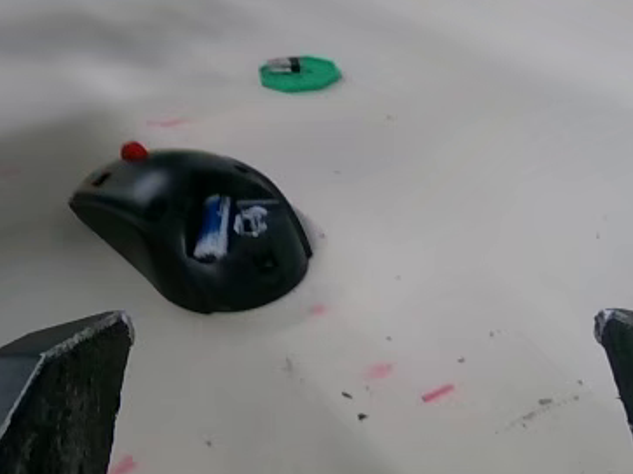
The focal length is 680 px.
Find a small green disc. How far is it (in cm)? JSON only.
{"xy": [318, 72], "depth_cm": 40.0}
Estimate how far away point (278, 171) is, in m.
0.318
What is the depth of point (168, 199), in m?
0.252
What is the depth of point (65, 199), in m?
0.307
